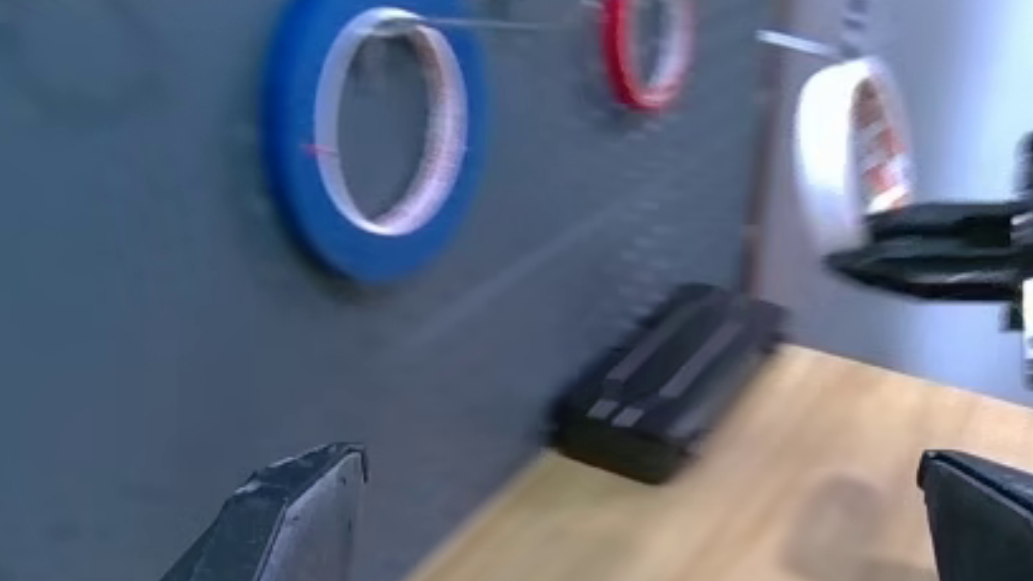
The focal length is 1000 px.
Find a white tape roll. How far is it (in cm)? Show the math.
Position in the image: (849, 135)
Opposite edges: (833, 64), (863, 213)
Apparent size = √((863 - 833)² + (213 - 64)²) = 152 px
Physical size ≈ 6.0 cm
Depth = focal length · physical size / apparent size = 1000 · 6.0 / 152 = 39.5 cm
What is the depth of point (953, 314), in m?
0.93
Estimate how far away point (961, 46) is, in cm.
82.0
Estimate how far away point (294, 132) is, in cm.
32.4
